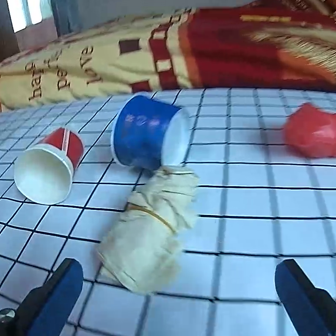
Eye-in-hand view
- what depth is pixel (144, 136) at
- Roughly 23.5 cm.
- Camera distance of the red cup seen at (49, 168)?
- About 25.7 cm.
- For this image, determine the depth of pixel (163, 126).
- About 23.1 cm from the camera.
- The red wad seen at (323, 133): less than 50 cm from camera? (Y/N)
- Y
